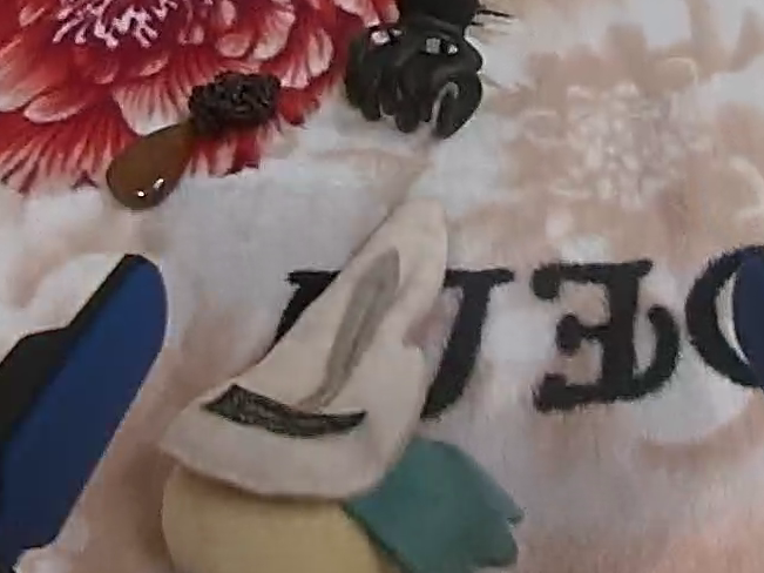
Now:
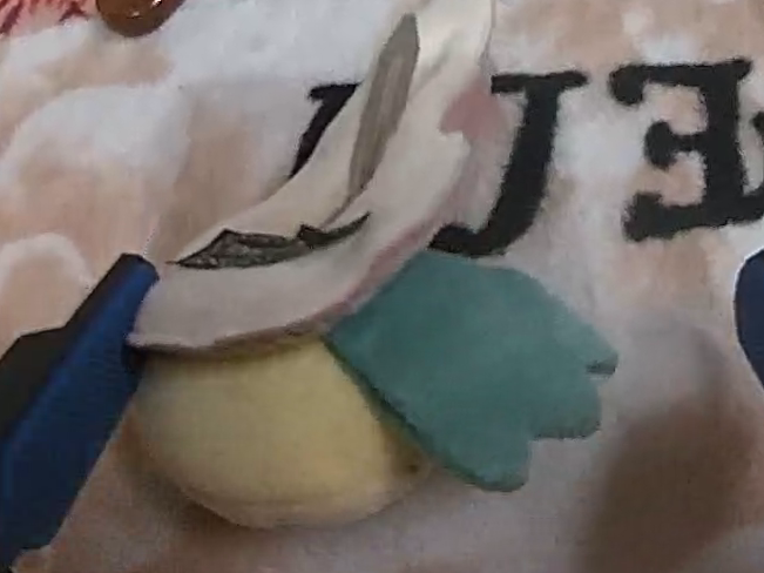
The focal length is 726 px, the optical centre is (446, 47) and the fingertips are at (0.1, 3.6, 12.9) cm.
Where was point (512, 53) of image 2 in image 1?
[454, 252]
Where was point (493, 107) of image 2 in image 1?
[440, 312]
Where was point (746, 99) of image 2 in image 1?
[645, 294]
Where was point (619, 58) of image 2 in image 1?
[542, 257]
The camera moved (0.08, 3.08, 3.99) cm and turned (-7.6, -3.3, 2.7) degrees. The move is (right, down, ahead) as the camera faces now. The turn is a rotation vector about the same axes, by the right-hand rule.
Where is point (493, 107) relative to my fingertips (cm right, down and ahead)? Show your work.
Match in image 1: (440, 312)
Lens distortion: too large to triangulate
Depth by eye ≈ 16.4 cm
Right of the camera = (x - centre x) · depth / focal length = (493 - 446) · 16.4 / 726 = 1.1 cm
Down from the camera = (y - centre y) · depth / focal length = (107 - 47) · 16.4 / 726 = 1.4 cm
Offset = (right, down, depth) - fingertips = (1.1, 1.4, 16.4) - (0.1, 3.6, 12.9) = (1.0, -2.2, 3.5) cm
Would closing now pinch that exact spot? no
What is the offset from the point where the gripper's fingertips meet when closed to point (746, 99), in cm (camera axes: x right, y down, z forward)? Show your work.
Match in image 1: (645, 294)
Lens distortion: too large to triangulate
Depth by eye ≈ 16.2 cm
Right of the camera ≈ 7.2 cm
Down from the camera ≈ 1.2 cm
Offset = (right, down, depth) - fingertips = (7.2, 1.2, 16.2) - (0.1, 3.6, 12.9) = (7.1, -2.4, 3.3) cm
Would closing now pinch that exact spot? no
